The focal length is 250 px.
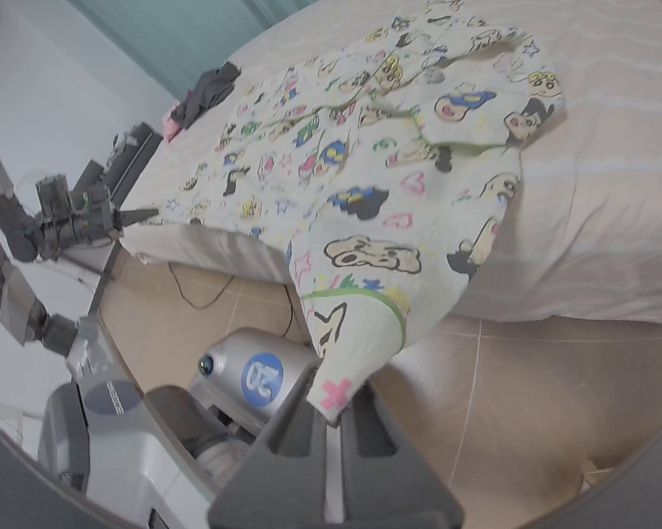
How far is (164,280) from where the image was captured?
1.305 m

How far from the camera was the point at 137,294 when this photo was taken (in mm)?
1462

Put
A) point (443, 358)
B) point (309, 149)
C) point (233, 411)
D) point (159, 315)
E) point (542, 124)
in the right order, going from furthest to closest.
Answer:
point (159, 315) > point (443, 358) > point (233, 411) > point (309, 149) > point (542, 124)

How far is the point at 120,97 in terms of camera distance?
1.610 meters

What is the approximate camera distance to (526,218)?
158 mm

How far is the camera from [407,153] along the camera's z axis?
0.655 ft

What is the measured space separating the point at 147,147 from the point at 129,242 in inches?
71.46

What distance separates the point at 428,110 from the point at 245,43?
2094mm

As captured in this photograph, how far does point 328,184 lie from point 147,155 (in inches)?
107.22

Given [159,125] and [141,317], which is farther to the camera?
[159,125]

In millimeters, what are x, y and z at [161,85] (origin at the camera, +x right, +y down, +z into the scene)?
(-1805, -1839, 1833)

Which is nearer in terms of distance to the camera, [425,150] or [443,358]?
[425,150]

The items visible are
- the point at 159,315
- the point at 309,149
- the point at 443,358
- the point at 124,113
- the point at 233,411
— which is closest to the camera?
the point at 309,149

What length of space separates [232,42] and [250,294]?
195.9cm

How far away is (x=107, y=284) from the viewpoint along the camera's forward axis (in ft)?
6.657

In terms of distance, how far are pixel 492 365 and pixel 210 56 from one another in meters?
2.626

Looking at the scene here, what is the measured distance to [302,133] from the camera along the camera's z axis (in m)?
0.309

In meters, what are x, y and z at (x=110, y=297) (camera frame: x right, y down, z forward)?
(-2.082, 0.367, 1.841)

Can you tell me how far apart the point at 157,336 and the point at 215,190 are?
1165 millimetres

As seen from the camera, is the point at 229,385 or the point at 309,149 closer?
the point at 309,149

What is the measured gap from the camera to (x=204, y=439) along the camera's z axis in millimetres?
263

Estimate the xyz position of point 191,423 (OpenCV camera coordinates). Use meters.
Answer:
(-0.188, 0.224, 0.280)

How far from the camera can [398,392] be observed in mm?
523
